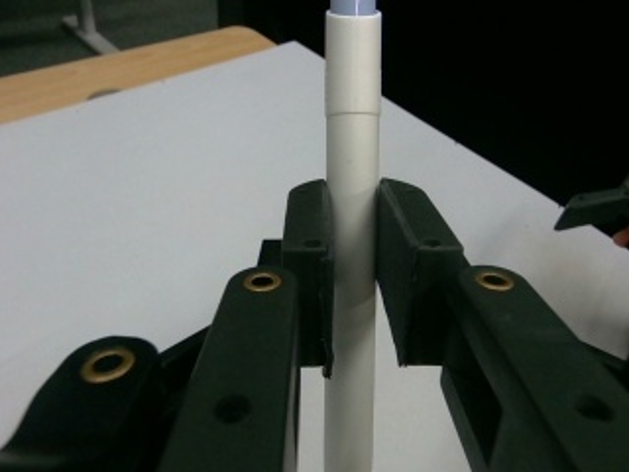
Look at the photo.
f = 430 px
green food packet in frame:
no
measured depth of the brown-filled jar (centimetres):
brown-filled jar not visible
